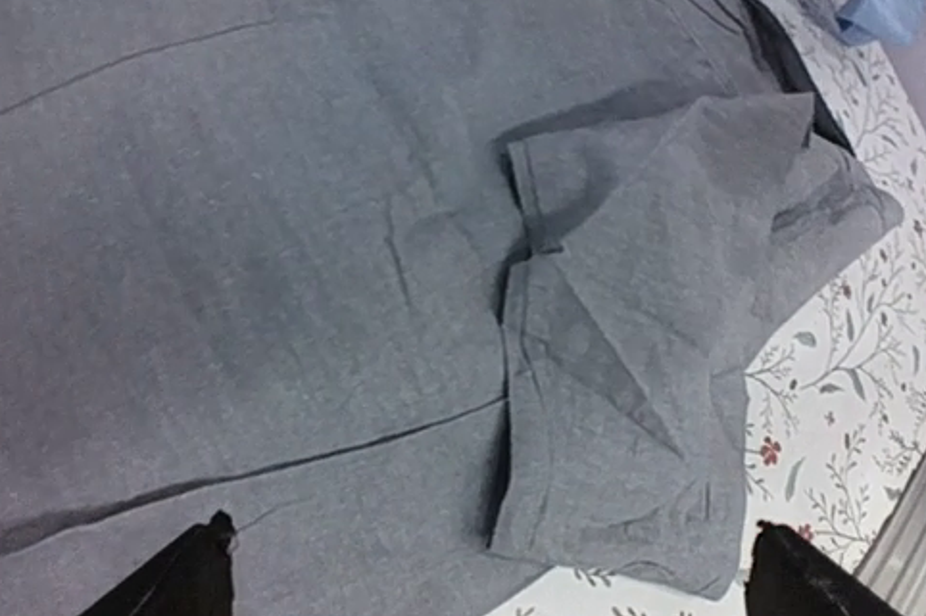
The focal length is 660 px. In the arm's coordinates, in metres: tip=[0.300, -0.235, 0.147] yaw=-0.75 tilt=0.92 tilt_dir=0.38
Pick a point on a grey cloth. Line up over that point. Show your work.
Grey cloth: pixel (291, 164)
Going straight down, the gripper lands at: (292, 509)
Gap right in the image ≈ -0.012 m
Gap up in the image ≈ 0.130 m
Image right, in the arm's axes = (cos(yaw), sin(yaw)) = (cos(-0.75), sin(-0.75)) = (0.732, -0.682)
Image up, in the arm's axes = (-sin(yaw), cos(yaw)) = (0.682, 0.732)
Move = gap right × image right + gap up × image up = -0.012 × (0.732, -0.682) + 0.130 × (0.682, 0.732) = (0.080, 0.103) m
Target = tip + move = (0.300, -0.235) + (0.080, 0.103) = (0.380, -0.132) m
Length of the move = √(0.080² + 0.103²) = 0.130 m
Lined up to begin with (within 0.02 m)? 0.130 ≥ 0.02, so no
